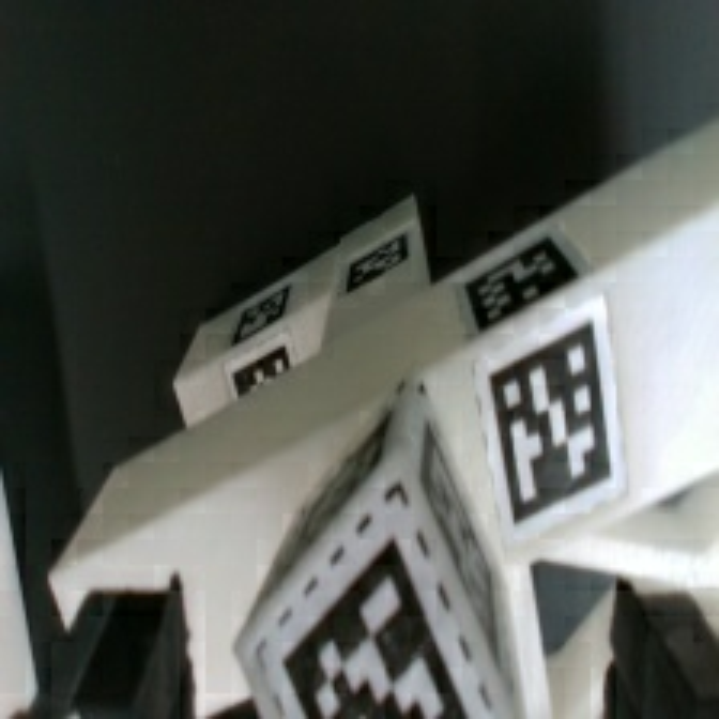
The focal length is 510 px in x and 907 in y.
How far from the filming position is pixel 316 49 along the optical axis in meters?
0.18

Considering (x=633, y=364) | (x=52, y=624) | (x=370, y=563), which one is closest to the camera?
(x=370, y=563)

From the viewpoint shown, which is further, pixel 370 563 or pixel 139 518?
pixel 139 518

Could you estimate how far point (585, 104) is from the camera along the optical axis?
0.18 metres

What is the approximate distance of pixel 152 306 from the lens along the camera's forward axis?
20.6 cm

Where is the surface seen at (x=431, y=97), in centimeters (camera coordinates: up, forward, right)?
(5.3, 18.7, 2.5)

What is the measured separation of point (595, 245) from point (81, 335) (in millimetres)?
195

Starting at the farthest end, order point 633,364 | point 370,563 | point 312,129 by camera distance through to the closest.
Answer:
point 312,129
point 633,364
point 370,563

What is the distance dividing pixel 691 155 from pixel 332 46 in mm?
119

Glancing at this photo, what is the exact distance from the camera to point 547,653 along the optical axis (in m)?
0.23

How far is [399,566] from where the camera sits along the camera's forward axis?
0.07 metres

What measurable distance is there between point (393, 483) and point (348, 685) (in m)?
0.02

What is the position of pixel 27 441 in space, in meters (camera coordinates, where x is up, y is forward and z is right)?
(-0.021, 0.220, -0.146)

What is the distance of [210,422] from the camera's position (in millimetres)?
129

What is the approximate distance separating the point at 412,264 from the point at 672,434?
0.07m

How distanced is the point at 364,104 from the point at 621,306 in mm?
114

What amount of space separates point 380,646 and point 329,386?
0.159 ft

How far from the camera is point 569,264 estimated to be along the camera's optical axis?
103mm

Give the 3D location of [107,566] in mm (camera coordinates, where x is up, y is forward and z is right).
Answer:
(-26, 112, -56)

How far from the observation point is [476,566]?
3.27 inches

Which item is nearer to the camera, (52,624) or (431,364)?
(431,364)

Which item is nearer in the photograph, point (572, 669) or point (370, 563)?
point (370, 563)

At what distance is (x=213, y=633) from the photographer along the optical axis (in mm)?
114
